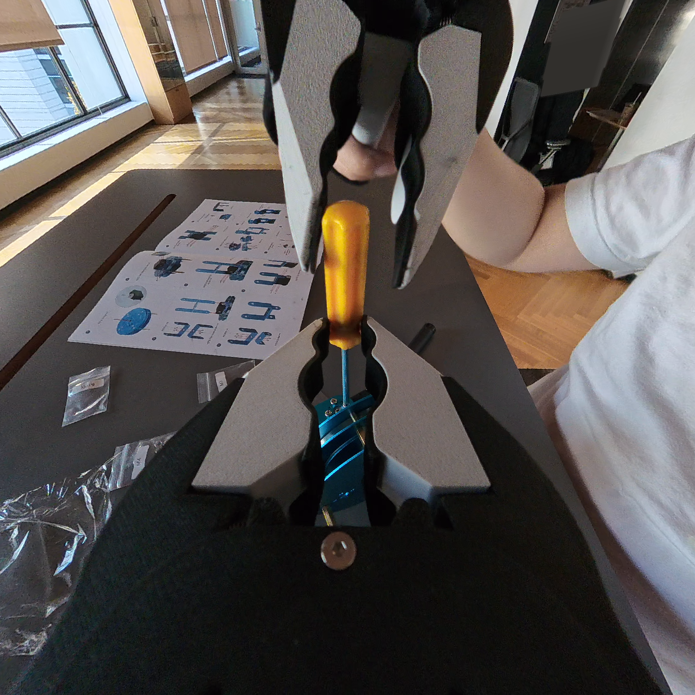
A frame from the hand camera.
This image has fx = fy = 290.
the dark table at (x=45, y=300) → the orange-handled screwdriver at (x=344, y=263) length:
52.9 cm
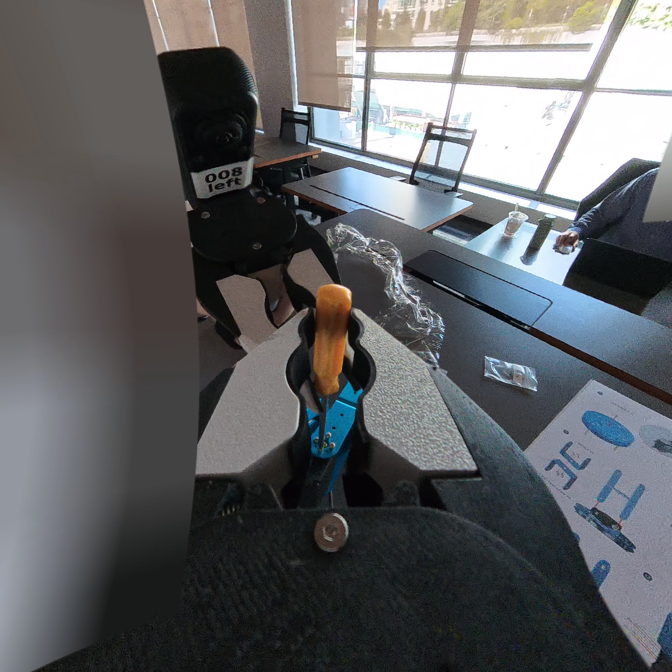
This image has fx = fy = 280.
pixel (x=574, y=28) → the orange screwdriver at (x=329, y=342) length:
370.7 cm
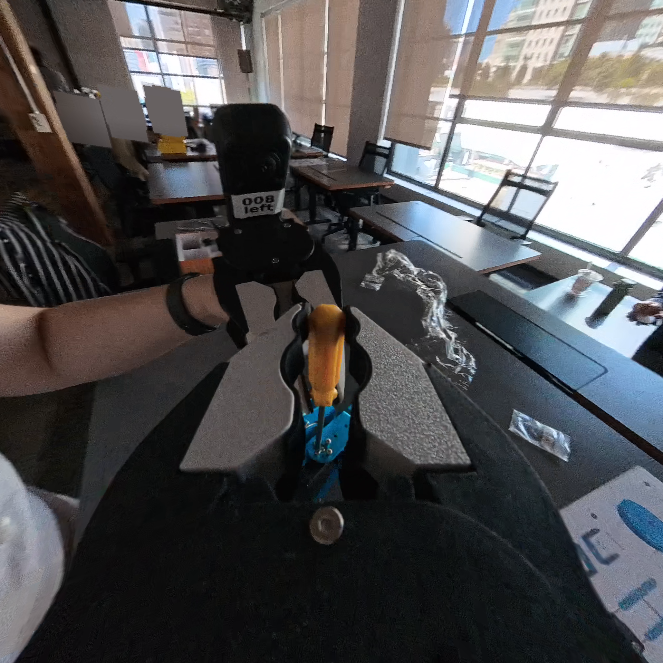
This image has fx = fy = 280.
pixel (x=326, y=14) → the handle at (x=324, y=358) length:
742.3 cm
